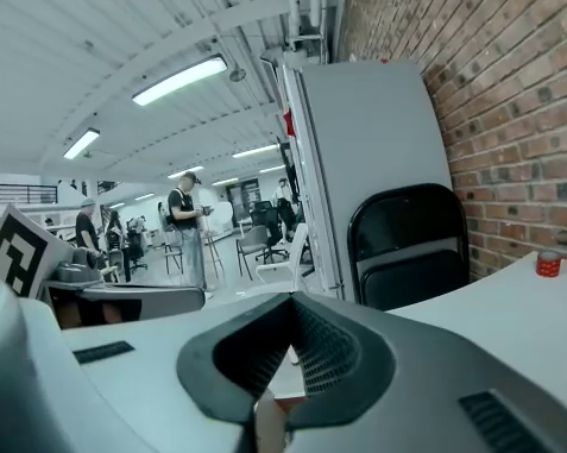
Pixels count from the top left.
Seen from the camera, the surface at [439, 312] lies at a depth of 0.271 m.
From the viewpoint of this photo, the black chair at [408, 240] is 0.496 m away.
The surface at [388, 189] lies at roughly 0.536 m from the camera.
The offset in depth of the surface at [193, 124] relative to the surface at [382, 288] is 2.383 m.
The surface at [241, 125] sits 3.110 m from the camera.
Along the camera's viewing axis, the surface at [344, 71] is 0.492 m out.
The surface at [172, 165] lies at roughly 3.939 m from the camera.
